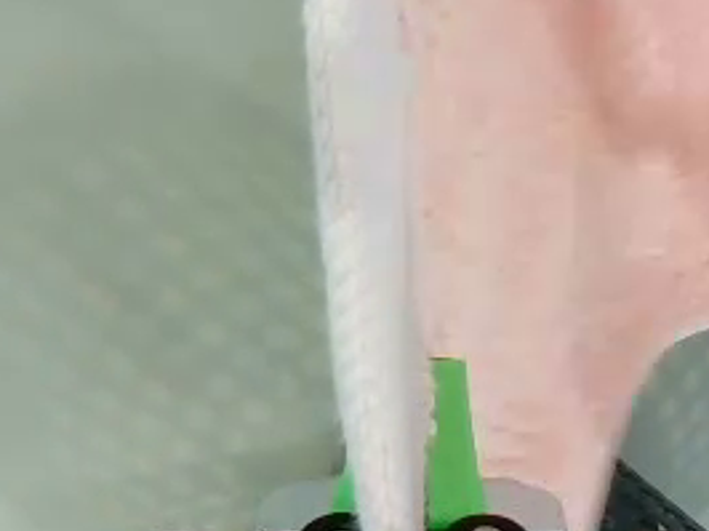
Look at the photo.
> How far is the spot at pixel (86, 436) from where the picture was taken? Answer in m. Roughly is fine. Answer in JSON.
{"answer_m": 0.48}
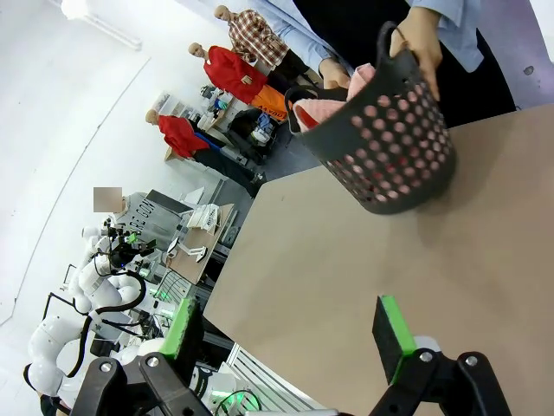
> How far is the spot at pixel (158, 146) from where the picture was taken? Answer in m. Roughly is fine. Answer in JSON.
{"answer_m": 4.14}
